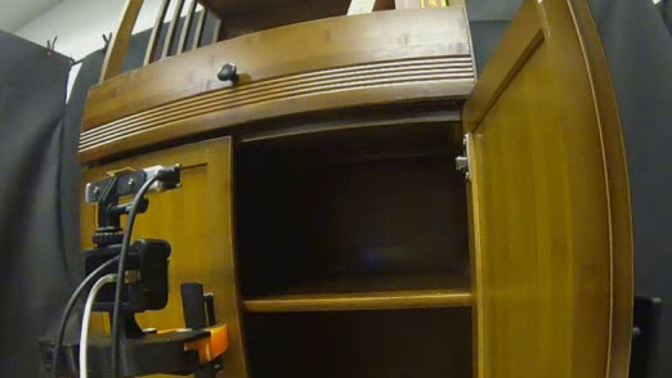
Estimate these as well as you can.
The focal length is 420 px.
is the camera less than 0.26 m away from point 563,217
Yes.

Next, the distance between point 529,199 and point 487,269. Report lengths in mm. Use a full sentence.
The straight-line distance between point 529,199 and point 487,269 is 147 mm.

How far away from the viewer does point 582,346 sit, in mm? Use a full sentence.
Point 582,346 sits 144 mm from the camera.

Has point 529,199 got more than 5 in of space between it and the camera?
Yes.

